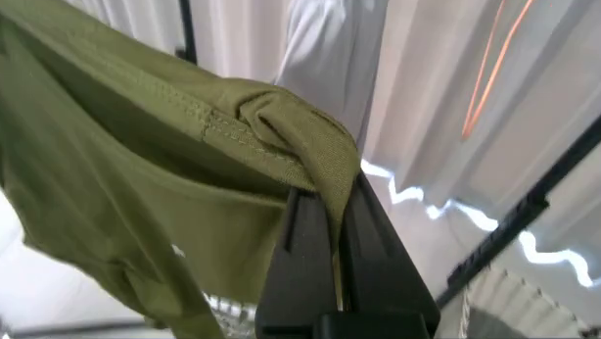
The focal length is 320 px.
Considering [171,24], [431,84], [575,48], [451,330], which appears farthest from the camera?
[171,24]

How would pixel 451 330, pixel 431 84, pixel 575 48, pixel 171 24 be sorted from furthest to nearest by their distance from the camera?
1. pixel 171 24
2. pixel 431 84
3. pixel 575 48
4. pixel 451 330

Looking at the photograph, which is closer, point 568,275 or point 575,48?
point 575,48

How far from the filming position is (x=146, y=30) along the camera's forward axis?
166.0 centimetres

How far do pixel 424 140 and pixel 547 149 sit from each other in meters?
0.40

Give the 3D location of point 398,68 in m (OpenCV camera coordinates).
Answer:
(0.359, -0.373, 1.161)

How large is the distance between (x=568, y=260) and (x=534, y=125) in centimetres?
63.6

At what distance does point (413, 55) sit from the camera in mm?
1101

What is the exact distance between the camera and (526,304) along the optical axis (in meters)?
0.70

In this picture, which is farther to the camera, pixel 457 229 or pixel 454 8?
pixel 457 229

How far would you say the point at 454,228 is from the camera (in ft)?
4.36

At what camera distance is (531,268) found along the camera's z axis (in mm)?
1237

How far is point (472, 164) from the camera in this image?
120.0cm

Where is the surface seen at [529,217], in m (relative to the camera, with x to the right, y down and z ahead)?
(0.344, 0.073, 0.475)

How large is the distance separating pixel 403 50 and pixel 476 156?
472 mm

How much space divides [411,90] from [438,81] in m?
0.12

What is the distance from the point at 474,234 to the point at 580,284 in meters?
0.41

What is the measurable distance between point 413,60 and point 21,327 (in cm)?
150.4

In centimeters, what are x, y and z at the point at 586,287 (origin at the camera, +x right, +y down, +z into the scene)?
(109.9, 45.4, 121.0)

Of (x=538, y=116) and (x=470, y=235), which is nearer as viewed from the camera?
(x=538, y=116)

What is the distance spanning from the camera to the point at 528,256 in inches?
49.90

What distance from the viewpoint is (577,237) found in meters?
1.20

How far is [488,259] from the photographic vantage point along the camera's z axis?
56.2 centimetres
